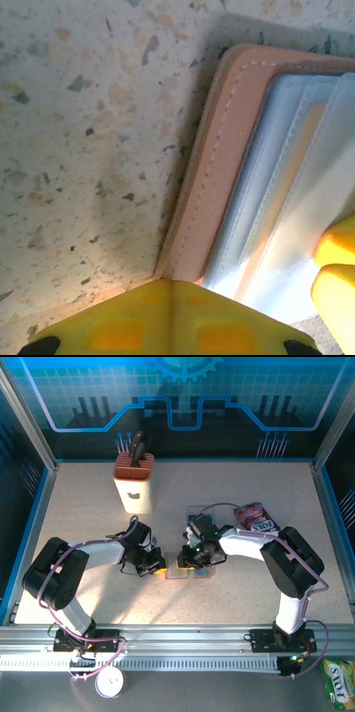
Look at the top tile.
Prompt: Next, the distance between the pockets at 348,152 and point 104,27. A rough figure will do. Write numbers in words.
Response: Eighty millimetres

Prompt: Less than 200 millimetres between the lens and point 294,295? Write 1 for yes and 0 for no.
Response: 1

Prompt: Find the depth of the pockets at 348,152. A rough figure will do. Write numbers in words.
Response: One hundred four millimetres

Prompt: distance camera point 147,63
A rough figure will do. Write numbers in words.
Response: Sixty-one millimetres

Prompt: Which is closest to the camera between point 235,226 and point 82,130?
Response: Point 82,130

Prompt: the depth at point 201,32? A rough figure will do. Write numbers in words.
Response: Sixty-four millimetres

